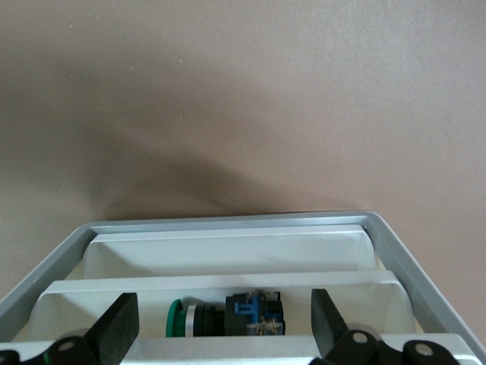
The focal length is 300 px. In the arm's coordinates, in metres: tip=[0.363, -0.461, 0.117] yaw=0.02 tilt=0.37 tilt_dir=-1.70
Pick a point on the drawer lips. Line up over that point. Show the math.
Drawer lips: at (228, 278)
Going straight down, the gripper lands at: (241, 195)
Gap right in the image ≈ -0.004 m
Gap up in the image ≈ -0.022 m
Image right, in the arm's axes = (cos(yaw), sin(yaw)) = (cos(0.02), sin(0.02)) = (1.000, 0.020)
Image up, in the arm's axes = (-sin(yaw), cos(yaw)) = (-0.020, 1.000)
Move = gap right × image right + gap up × image up = -0.004 × (1.000, 0.020) + (-0.022) × (-0.020, 1.000) = (-0.004, -0.022) m
New position = tip + move = (0.363, -0.461) + (-0.004, -0.022) = (0.359, -0.483) m
Distance to move = √((-0.004)² + (-0.022)²) = 0.022 m
Lined up to begin with (within 0.02 m)? 0.022 ≥ 0.02, so no
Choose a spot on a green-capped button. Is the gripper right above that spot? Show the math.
Green-capped button: at (225, 319)
Going straight down, the gripper lands at: (241, 195)
Gap right in the image ≈ -0.003 m
Gap up in the image ≈ -0.027 m
Image right, in the arm's axes = (cos(yaw), sin(yaw)) = (cos(0.02), sin(0.02)) = (1.000, 0.020)
Image up, in the arm's axes = (-sin(yaw), cos(yaw)) = (-0.020, 1.000)
Move = gap right × image right + gap up × image up = -0.003 × (1.000, 0.020) + (-0.027) × (-0.020, 1.000) = (-0.002, -0.027) m
New position = tip + move = (0.363, -0.461) + (-0.002, -0.027) = (0.361, -0.488) m
Distance to move = √((-0.002)² + (-0.027)²) = 0.027 m
Lined up (within 0.02 m)? 0.027 ≥ 0.02, so no
